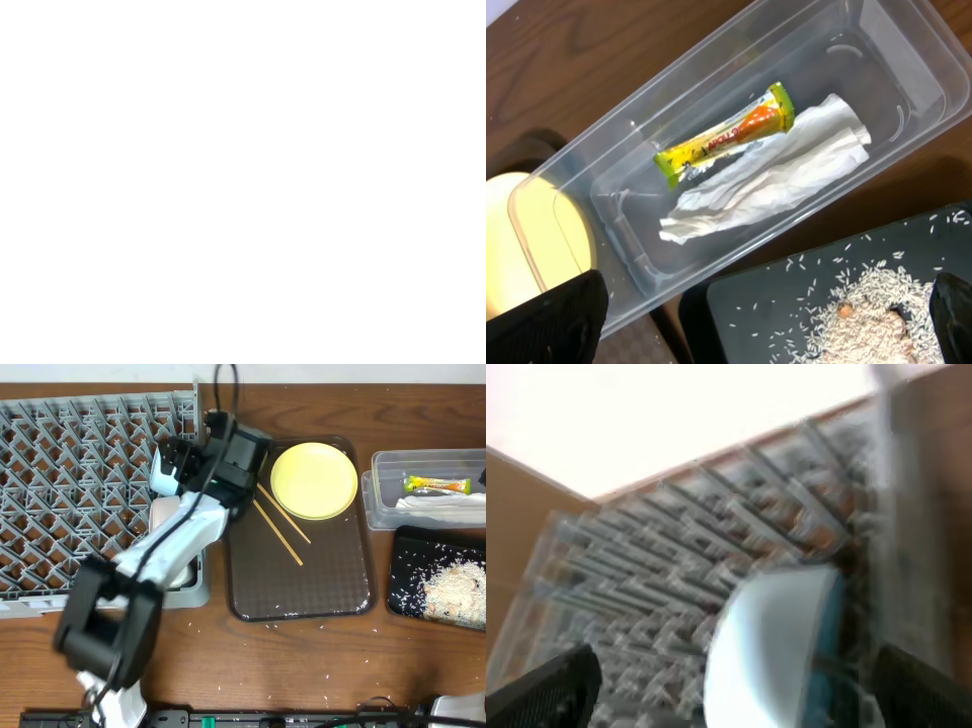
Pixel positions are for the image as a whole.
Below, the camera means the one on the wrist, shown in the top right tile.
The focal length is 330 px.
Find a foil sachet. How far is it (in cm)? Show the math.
Position in the image: (727, 141)
Edges: (665, 176), (790, 102)
Apparent size = sqrt((790 - 665)^2 + (176 - 102)^2) = 145 px
Physical size: about 13.1 cm
Distance = focal length * physical size / apparent size = 330 * 13.1 / 145 = 29.8 cm
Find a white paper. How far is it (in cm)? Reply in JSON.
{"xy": [767, 182], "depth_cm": 28.4}
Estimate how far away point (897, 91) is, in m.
0.282
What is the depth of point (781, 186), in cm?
27.9
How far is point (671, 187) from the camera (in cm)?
30.8
